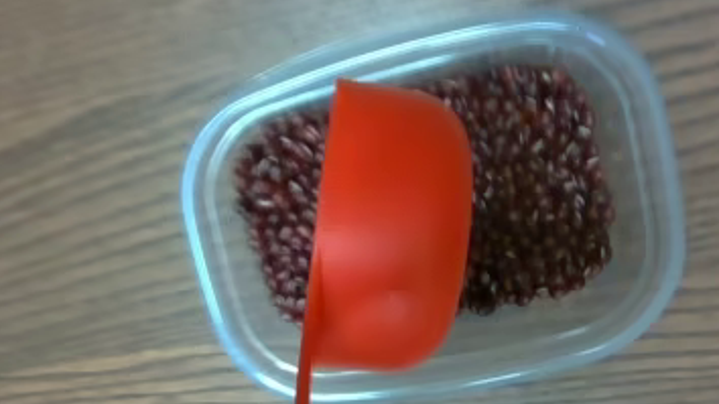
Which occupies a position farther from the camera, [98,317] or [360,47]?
[98,317]

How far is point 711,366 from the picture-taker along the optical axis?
0.283 metres

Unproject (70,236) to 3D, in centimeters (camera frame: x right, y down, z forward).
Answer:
(-14.0, 1.7, 31.0)

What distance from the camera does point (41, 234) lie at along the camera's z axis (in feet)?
1.023

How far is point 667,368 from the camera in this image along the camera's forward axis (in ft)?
0.937

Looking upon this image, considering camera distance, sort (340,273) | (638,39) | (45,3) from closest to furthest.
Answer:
(340,273) → (638,39) → (45,3)

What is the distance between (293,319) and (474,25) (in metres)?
0.128

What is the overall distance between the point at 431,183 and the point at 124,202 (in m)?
0.220

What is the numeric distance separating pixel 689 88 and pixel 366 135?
19.8cm

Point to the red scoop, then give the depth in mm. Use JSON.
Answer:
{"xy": [384, 224], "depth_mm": 117}

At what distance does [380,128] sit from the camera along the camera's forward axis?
12.5cm

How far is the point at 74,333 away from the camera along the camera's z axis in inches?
12.48

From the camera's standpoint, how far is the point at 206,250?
227mm

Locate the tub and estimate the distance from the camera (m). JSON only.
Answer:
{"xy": [646, 143], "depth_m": 0.209}

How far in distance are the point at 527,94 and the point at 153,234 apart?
0.579 ft

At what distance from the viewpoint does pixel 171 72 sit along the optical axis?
29.4 centimetres

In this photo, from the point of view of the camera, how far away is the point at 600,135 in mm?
238

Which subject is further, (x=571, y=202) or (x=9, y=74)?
(x=9, y=74)

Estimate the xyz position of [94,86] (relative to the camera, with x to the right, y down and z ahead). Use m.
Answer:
(-0.121, -0.053, 0.299)
